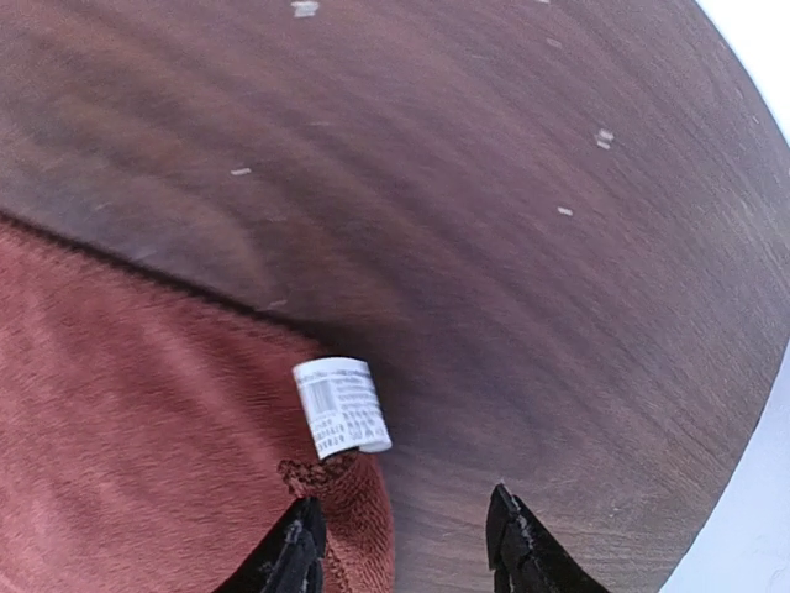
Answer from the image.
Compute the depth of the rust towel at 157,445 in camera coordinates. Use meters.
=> Approx. 0.104 m
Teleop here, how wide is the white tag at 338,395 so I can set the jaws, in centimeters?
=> Approx. 2.0 cm
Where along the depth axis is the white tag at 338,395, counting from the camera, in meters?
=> Approx. 0.105 m
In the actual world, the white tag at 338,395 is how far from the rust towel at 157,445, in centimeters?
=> Approx. 5.9 cm
